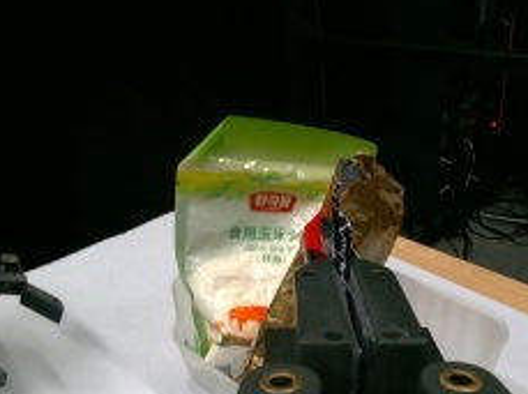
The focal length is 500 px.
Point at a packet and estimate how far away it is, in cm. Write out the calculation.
Location: (257, 171)
Opposite edges: (177, 322), (296, 125)
Span in pixels = √((296 - 177)² + (322 - 125)²) = 230 px
Actual span ≈ 18.4 cm
Depth = focal length · actual span / span in pixels = 500 · 18.4 / 230 = 40.0 cm
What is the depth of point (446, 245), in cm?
185.4
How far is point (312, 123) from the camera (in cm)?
158.6
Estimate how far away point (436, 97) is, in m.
1.551
